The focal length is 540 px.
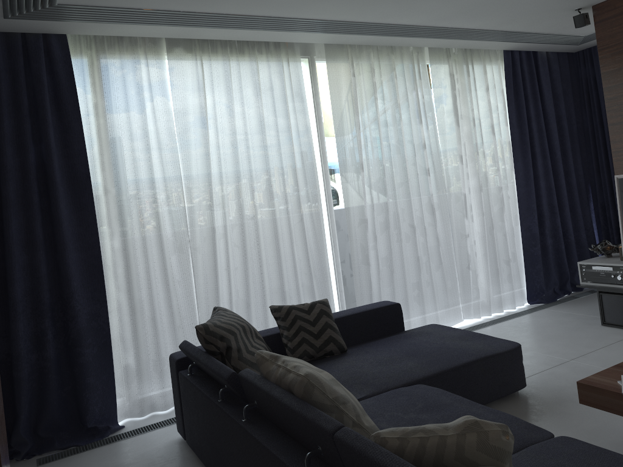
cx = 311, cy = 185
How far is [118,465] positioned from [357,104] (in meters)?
3.04

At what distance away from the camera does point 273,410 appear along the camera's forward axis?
2.06 m

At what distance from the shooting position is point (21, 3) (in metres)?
2.88

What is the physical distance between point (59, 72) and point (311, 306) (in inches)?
86.6

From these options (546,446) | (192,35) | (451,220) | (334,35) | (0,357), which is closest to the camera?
(546,446)

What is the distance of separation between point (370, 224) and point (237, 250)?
118 centimetres

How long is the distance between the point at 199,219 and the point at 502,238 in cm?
298

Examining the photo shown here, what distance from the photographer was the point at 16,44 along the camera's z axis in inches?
131

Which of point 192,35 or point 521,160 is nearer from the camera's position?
point 192,35

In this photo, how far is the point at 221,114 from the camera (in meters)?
4.05

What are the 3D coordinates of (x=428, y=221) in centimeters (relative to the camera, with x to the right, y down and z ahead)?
(105, 32, 482)

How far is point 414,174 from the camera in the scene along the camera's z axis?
477cm

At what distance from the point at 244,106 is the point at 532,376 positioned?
2743mm

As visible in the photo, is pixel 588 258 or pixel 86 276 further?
pixel 588 258

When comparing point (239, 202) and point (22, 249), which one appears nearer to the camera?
point (22, 249)

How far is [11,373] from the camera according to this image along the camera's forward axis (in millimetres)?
3203

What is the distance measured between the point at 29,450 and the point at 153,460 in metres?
0.87

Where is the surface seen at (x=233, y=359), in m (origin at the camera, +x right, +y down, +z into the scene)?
(-0.40, 0.89, 2.75)

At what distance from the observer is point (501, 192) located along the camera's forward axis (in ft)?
17.1

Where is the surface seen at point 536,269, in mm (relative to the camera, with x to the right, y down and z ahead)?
(2250, 842, 5379)

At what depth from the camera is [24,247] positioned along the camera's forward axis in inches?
129

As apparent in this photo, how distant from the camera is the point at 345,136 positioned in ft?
14.6

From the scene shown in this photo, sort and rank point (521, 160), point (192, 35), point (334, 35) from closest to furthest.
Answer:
1. point (192, 35)
2. point (334, 35)
3. point (521, 160)
